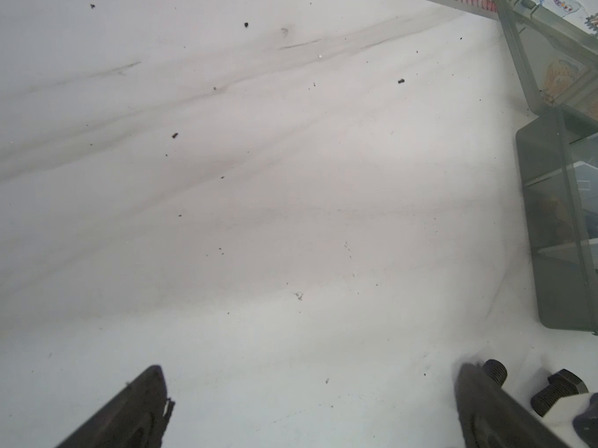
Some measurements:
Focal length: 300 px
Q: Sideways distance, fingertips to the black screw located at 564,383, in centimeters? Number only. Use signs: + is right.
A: 20
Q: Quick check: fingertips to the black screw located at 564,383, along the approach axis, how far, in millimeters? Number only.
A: 89
